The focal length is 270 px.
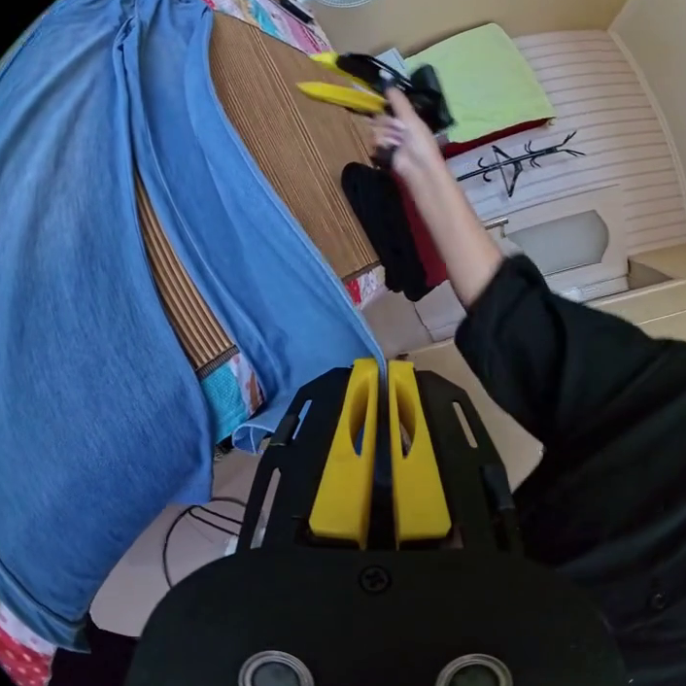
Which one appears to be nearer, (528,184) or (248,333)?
(248,333)

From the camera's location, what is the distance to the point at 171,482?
20.9cm

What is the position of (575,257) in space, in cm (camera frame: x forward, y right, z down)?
(160.8, 180.6, -74.3)

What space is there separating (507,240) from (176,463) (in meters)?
2.32

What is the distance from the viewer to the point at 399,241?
23.62 inches

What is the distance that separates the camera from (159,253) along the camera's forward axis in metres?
0.23

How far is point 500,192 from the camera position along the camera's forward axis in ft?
5.56

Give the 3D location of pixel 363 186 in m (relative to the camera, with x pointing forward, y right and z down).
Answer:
(0.570, 0.037, -0.358)

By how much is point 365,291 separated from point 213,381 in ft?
1.21

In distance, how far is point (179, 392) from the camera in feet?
0.70

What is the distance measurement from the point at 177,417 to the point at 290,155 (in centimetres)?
47.3

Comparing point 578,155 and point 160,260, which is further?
point 578,155

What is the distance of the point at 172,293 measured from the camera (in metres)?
0.24

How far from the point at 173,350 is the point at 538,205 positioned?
2.31 metres

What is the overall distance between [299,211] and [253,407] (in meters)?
0.33

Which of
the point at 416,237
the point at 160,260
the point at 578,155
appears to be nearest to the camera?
the point at 160,260

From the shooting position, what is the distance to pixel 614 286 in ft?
4.99

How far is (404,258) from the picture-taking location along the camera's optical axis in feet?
2.01

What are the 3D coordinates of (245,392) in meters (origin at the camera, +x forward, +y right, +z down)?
(0.286, -0.106, 0.051)

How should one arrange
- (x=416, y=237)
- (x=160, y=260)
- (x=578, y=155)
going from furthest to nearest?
1. (x=578, y=155)
2. (x=416, y=237)
3. (x=160, y=260)

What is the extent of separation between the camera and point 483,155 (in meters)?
1.61

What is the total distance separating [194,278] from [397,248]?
472mm
